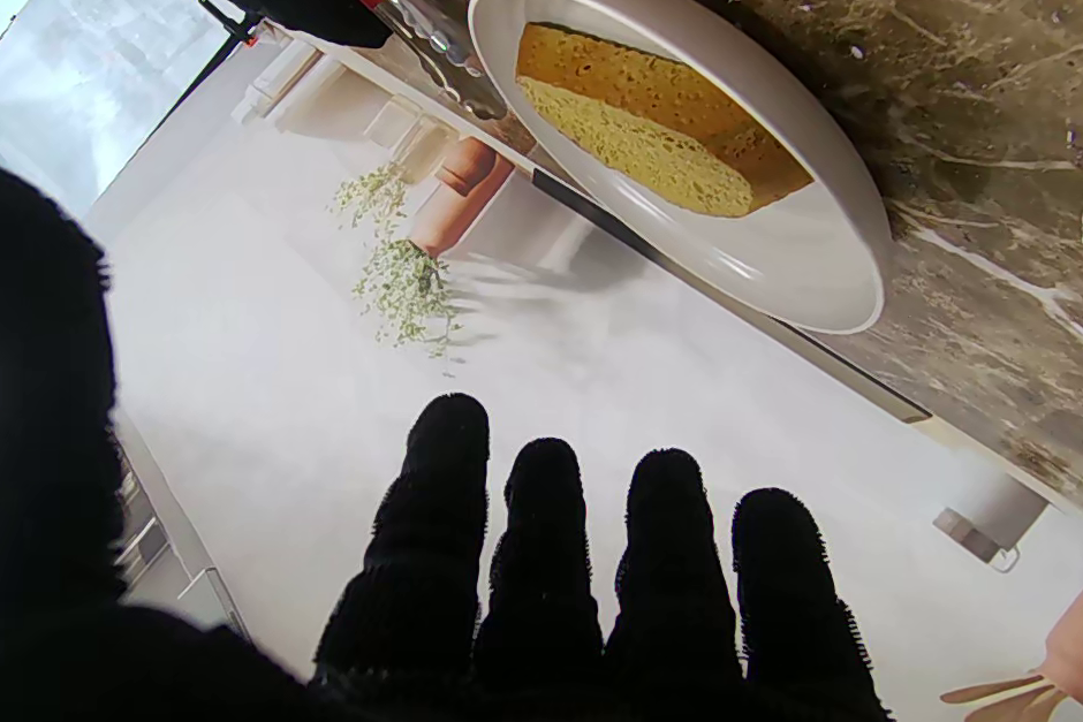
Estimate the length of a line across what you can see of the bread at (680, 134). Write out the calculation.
Real span ≈ 14.7 cm
Endpoints: (520, 42), (785, 195)
Apparent span = √((785 - 520)² + (195 - 42)²) = 306 px
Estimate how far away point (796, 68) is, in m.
0.23
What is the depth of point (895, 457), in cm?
55.9
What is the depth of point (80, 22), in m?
2.02
